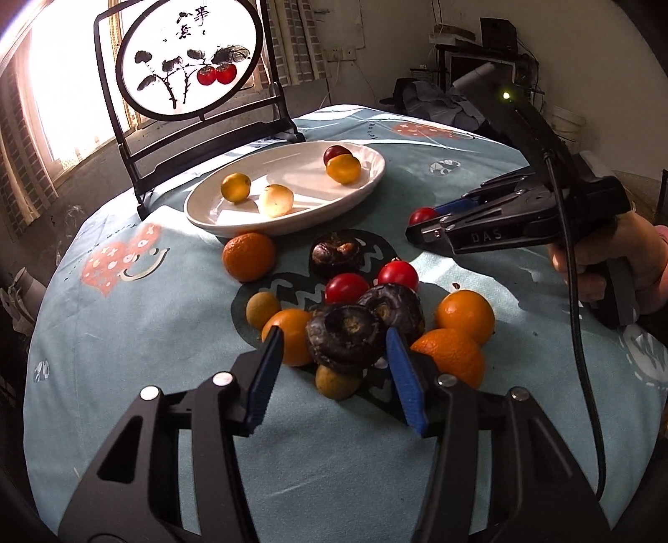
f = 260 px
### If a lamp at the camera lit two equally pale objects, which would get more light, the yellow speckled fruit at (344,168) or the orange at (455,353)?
the orange

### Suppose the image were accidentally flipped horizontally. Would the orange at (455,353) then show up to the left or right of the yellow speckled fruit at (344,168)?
left

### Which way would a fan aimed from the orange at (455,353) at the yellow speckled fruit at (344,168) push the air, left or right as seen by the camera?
left

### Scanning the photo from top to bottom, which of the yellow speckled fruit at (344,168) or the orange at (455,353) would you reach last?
the orange

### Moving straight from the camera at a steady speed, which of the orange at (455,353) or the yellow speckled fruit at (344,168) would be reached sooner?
the orange

